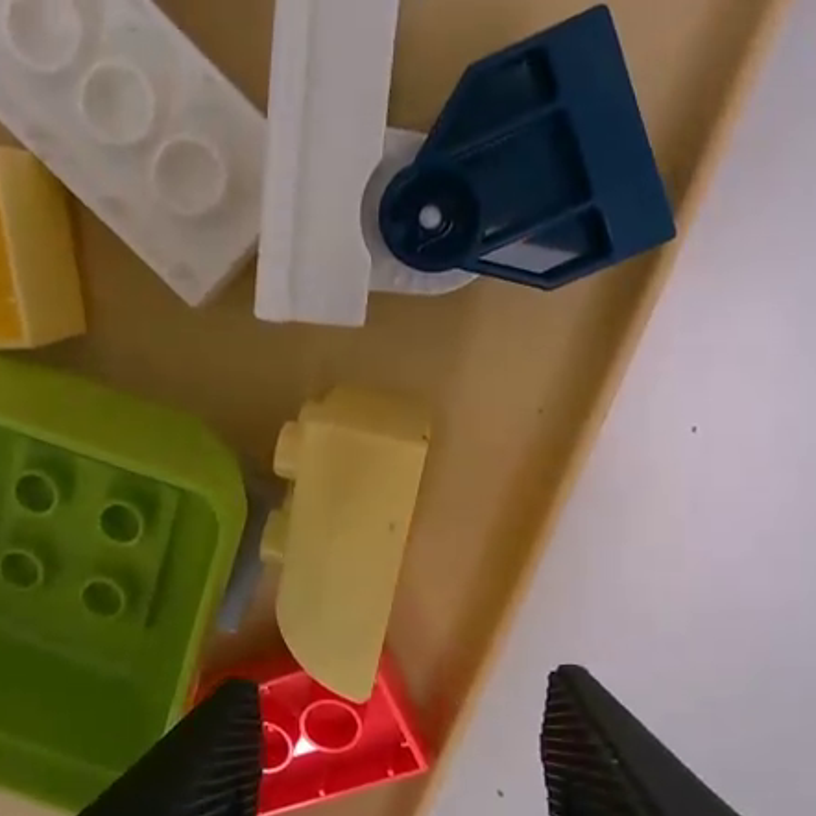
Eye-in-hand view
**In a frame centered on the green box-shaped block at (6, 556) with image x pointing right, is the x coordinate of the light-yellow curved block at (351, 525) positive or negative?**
positive

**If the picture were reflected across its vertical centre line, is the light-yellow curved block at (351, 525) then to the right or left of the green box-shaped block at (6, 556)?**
left

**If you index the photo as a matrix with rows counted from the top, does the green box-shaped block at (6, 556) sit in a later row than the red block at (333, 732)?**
no

